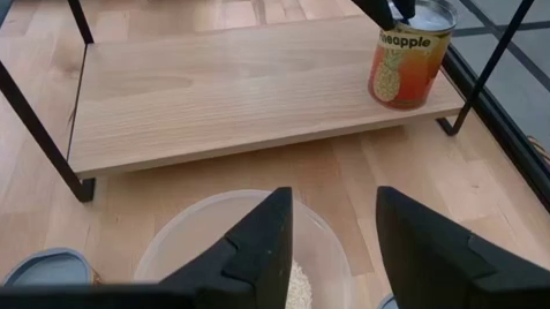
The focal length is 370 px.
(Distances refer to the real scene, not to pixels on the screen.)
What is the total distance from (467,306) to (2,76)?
29.1 cm

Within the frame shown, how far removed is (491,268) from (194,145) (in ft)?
1.060

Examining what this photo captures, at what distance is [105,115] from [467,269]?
0.390 meters

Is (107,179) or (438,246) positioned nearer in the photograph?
(438,246)

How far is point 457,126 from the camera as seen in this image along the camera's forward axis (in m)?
0.420

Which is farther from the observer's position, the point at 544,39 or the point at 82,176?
the point at 544,39

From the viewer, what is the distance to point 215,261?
0.066 m

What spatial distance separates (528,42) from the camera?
2.052 meters

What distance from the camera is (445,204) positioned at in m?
0.367

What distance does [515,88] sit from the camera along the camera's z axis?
70.41 inches

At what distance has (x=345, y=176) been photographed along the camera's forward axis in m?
0.392

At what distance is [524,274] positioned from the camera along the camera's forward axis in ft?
0.190

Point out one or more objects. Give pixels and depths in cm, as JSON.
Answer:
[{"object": "pineapple can", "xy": [409, 50], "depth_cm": 34.0}, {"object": "shelf", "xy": [248, 87], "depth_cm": 41.5}]

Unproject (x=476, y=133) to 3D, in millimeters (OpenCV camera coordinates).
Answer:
(241, -25, 428)

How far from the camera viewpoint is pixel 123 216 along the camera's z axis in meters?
0.369

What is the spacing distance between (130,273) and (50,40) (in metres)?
0.391

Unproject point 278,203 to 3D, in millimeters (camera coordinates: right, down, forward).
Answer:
(1, 12, 93)

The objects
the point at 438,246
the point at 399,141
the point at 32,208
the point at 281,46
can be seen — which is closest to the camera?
the point at 438,246
